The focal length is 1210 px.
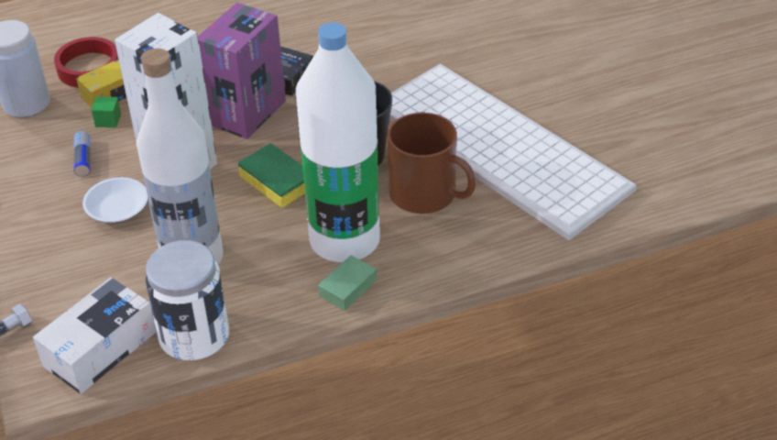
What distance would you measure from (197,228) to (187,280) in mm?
131

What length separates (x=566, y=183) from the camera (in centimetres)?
154.8

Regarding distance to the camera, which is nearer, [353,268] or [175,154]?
[175,154]

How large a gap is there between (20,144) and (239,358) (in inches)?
19.84

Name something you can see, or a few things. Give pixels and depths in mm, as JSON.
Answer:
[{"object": "keyboard", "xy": [517, 153], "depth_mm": 1592}, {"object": "bottle", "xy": [339, 149], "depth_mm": 1353}]

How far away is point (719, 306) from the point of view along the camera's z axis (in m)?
2.524

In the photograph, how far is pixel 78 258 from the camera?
1492mm

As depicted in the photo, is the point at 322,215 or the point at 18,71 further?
the point at 18,71

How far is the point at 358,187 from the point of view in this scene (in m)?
1.401

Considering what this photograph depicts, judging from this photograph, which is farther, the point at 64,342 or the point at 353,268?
the point at 353,268

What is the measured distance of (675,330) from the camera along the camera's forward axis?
2.479 metres

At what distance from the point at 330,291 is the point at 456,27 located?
582 mm

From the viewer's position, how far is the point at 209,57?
1578 millimetres

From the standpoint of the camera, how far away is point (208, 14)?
1863mm

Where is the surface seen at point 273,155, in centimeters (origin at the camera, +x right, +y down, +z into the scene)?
(-15.0, -8.4, 158.6)

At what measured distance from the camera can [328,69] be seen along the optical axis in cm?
130.4

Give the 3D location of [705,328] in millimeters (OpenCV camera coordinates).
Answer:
(648, 222, 2482)

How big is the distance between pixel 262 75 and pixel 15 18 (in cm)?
48.5
